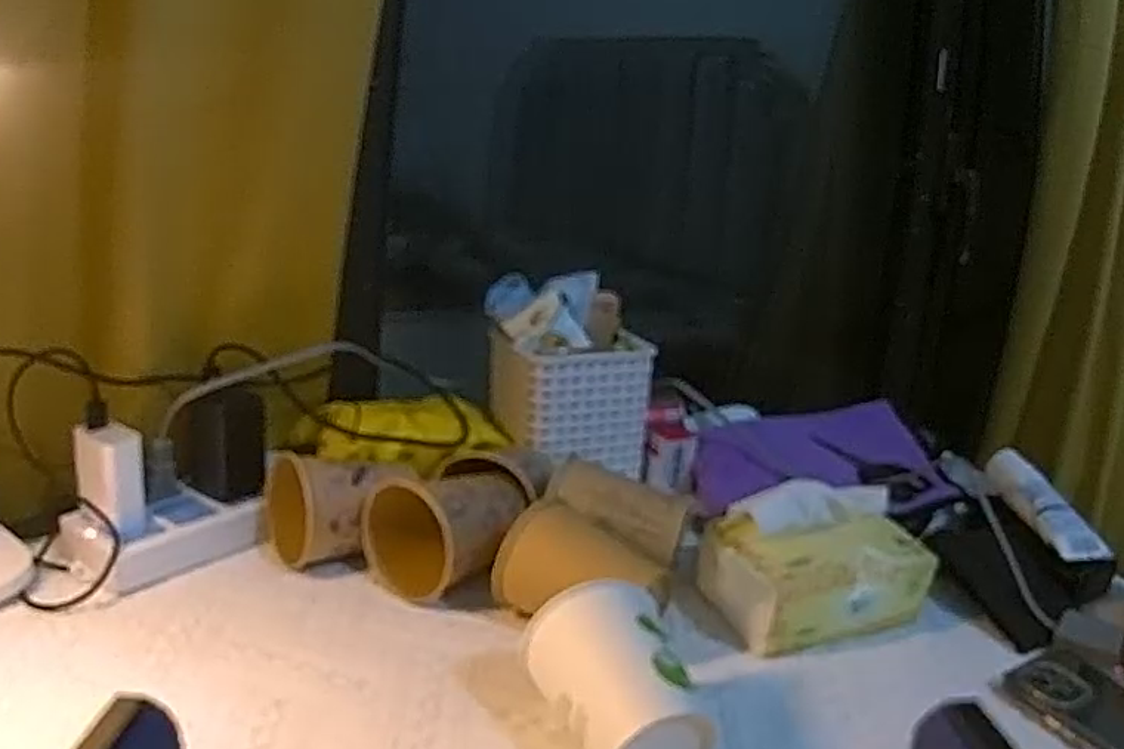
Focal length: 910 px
Calling sorted(objects, key=lambda o: o.y) on pixel coordinates with y pointing down, which is first, the power strip or the white paper cup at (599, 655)? Format: JSON

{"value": "the power strip"}

To centre the power strip in the photo, should the power strip be slid left or right, as seen from the camera? Format: JSON

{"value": "right"}

After a quarter turn counterclockwise, is the power strip above or below the white paper cup? Format: JSON

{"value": "below"}

Which way should the wrist camera pan, right or left, to push the yellow tissue pack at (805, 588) out of the image soonest? Format: JSON

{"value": "left"}

If the image were flipped so that left becomes right, which side of the yellow tissue pack would the white paper cup be on, left or right? Format: JSON

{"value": "right"}

